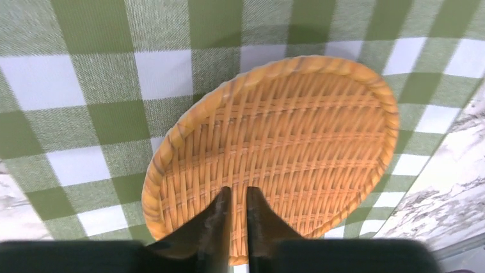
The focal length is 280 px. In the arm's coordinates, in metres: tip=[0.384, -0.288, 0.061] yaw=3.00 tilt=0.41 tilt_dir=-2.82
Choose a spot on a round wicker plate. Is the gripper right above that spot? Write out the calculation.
Round wicker plate: at (288, 132)
Where the gripper would land: (226, 163)
Offset right in the picture ≈ 0.041 m
Offset up in the picture ≈ 0.013 m
Picture right, in the arm's axes = (cos(yaw), sin(yaw)) = (cos(3.00), sin(3.00)) = (-0.990, 0.141)
Picture up, in the arm's axes = (-sin(yaw), cos(yaw)) = (-0.141, -0.990)
Move = offset right * picture right + offset up * picture up = 0.041 * (-0.990, 0.141) + 0.013 * (-0.141, -0.990) = (-0.042, -0.007) m
Goal = tip + move = (0.384, -0.288) + (-0.042, -0.007) = (0.342, -0.295) m
Distance to move = sqrt((-0.042)^2 + (-0.007)^2) = 0.043 m
Lined up (within 0.02 m)? 0.043 >= 0.02, so no
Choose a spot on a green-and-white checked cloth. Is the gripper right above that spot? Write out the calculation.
Green-and-white checked cloth: at (100, 66)
Where the gripper would land: (226, 163)
Offset right in the picture ≈ -0.050 m
Offset up in the picture ≈ 0.064 m
Picture right, in the arm's axes = (cos(yaw), sin(yaw)) = (cos(3.00), sin(3.00)) = (-0.990, 0.141)
Picture up, in the arm's axes = (-sin(yaw), cos(yaw)) = (-0.141, -0.990)
Move = offset right * picture right + offset up * picture up = -0.050 * (-0.990, 0.141) + 0.064 * (-0.141, -0.990) = (0.040, -0.070) m
Goal = tip + move = (0.384, -0.288) + (0.040, -0.070) = (0.424, -0.358) m
Distance to move = sqrt(0.040^2 + (-0.070)^2) = 0.081 m
Lined up (within 0.02 m)? 0.081 >= 0.02, so no
